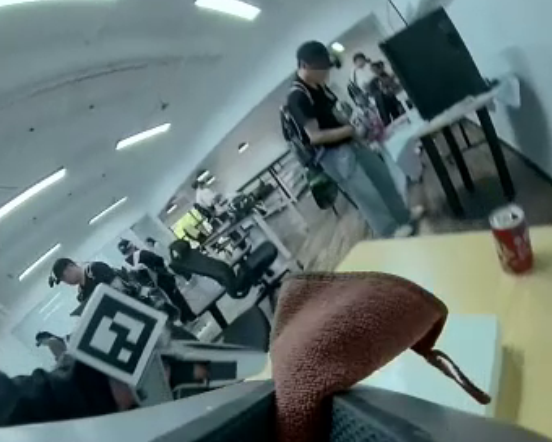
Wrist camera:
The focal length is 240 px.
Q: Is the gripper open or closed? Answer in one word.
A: Closed
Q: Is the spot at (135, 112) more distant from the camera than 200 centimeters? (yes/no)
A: yes
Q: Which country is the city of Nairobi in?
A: Nairobi is in Kenya.
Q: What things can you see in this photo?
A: I can see a brown cloth, a red can, a yellow table, a white flat item, chairs, a black-and-white marker and several people in a workspace.
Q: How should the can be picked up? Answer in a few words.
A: Grip its sides gently, keeping it upright.
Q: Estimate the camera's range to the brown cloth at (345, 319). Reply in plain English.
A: It's about 9.0 centimeters away.
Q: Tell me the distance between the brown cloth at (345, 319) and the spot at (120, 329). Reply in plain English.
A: 18.3 centimeters or so.
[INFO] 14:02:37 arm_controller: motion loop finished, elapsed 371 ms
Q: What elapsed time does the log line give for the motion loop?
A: The motion loop took 371 ms.
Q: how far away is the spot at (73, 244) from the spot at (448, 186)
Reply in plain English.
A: Best guess: 725.8 centimeters.
